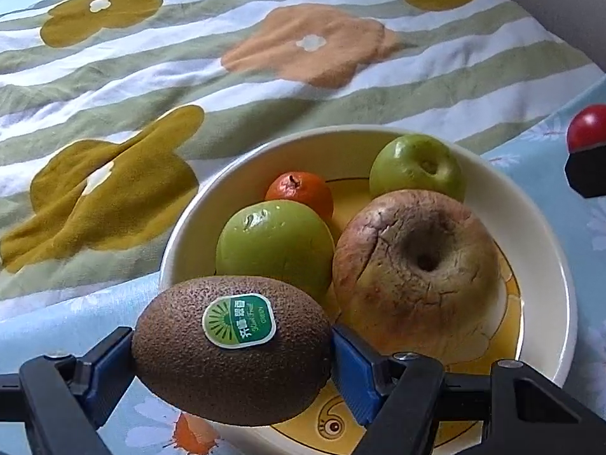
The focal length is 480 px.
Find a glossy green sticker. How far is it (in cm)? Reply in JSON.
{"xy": [240, 322], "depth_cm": 12.7}
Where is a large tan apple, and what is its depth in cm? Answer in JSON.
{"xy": [421, 271], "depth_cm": 16.9}
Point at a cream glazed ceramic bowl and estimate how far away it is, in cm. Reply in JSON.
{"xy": [552, 258], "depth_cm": 19.5}
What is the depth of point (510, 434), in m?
0.07
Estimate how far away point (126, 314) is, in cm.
24.4
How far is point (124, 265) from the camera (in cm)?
47.6
